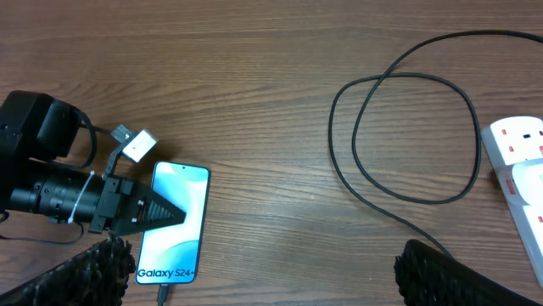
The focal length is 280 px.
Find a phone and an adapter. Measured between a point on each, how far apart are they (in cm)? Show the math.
Phone: pixel (170, 242), depth ≈ 36.9 cm
Adapter: pixel (513, 135), depth ≈ 33.7 cm
Offset across the image ≈ 45.7 cm
Depth offset = 36.9 − 33.7 = 3.2 cm
Straight-line distance = √(offset across the image² + depth offset²) = √(45.7² + 3.2²) = 45.8 cm
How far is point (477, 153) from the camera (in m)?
0.36
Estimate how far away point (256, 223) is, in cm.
38.2
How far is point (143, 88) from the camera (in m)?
0.45
